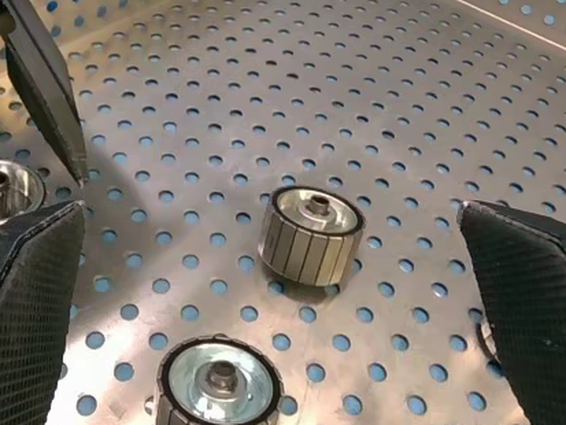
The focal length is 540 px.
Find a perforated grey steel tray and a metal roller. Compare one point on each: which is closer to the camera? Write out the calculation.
Perforated grey steel tray: pixel (324, 37), depth ≈ 32.6 cm
Metal roller: pixel (313, 228), depth ≈ 19.5 cm
Compare the depths: 19.5 < 32.6
Closer to the camera: metal roller
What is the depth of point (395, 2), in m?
0.361
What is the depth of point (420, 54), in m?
0.323
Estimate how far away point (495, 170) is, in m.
0.260
